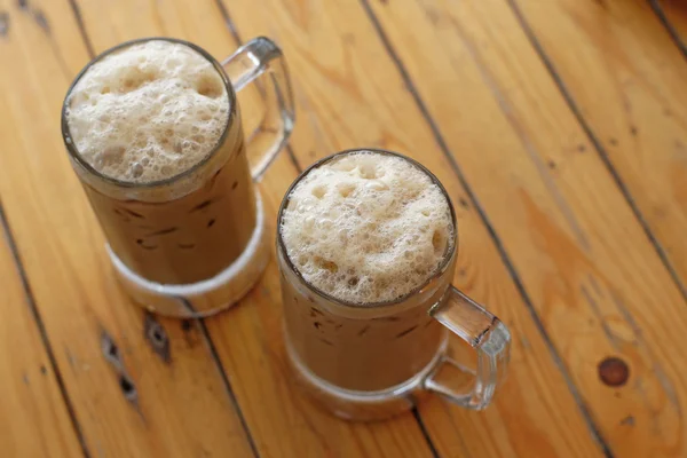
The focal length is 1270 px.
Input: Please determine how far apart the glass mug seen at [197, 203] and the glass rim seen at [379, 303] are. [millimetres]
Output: ~107 millimetres
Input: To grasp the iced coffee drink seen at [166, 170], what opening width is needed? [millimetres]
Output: roughly 75 millimetres
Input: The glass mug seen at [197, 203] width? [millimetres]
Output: About 114 millimetres across.
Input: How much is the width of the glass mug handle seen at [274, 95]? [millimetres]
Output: Probably around 30 millimetres.
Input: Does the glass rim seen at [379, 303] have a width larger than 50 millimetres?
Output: Yes.
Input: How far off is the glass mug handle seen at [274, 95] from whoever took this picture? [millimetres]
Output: 644 millimetres, roughly.
